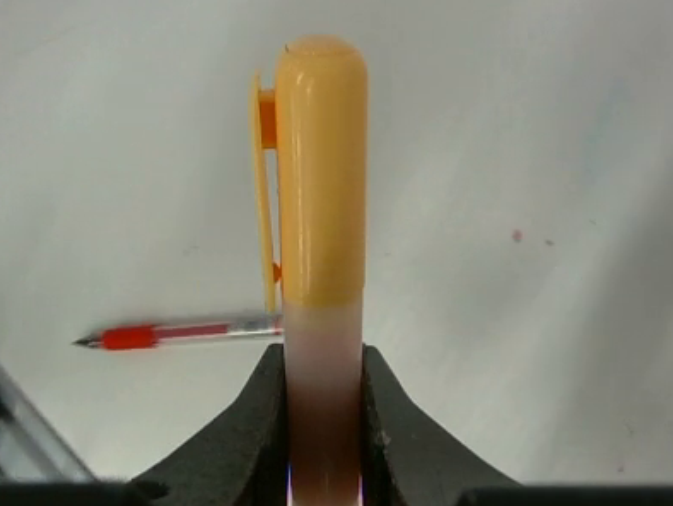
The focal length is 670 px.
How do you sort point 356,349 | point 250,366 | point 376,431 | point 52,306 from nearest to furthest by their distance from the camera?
point 376,431, point 356,349, point 250,366, point 52,306

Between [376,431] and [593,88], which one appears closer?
[376,431]

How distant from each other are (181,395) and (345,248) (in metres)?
0.212

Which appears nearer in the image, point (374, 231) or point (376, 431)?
point (376, 431)

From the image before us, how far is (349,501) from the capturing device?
0.409 ft

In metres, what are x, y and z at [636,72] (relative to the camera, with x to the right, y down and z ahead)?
(0.095, -0.057, 0.213)

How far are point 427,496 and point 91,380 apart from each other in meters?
0.289

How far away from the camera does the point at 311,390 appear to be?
0.117 metres

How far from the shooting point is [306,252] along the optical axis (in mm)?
107

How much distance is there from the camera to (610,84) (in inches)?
8.53

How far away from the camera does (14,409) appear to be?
35.1cm

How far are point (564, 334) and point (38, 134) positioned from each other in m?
0.281

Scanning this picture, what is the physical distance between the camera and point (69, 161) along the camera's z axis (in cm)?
33.9

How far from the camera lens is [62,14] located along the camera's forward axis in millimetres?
346

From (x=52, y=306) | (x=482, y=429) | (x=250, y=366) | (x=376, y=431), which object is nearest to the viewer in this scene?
(x=376, y=431)

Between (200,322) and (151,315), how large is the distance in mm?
29

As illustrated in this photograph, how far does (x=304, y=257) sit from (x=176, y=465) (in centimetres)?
3.9

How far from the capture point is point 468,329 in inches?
9.29

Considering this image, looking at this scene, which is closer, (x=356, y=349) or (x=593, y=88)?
(x=356, y=349)

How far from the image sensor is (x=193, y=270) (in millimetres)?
297

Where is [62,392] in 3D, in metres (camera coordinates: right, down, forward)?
(-0.139, 0.071, 0.335)

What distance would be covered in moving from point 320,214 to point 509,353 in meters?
0.145

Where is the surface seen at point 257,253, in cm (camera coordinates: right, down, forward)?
(-3.3, 0.1, 28.1)
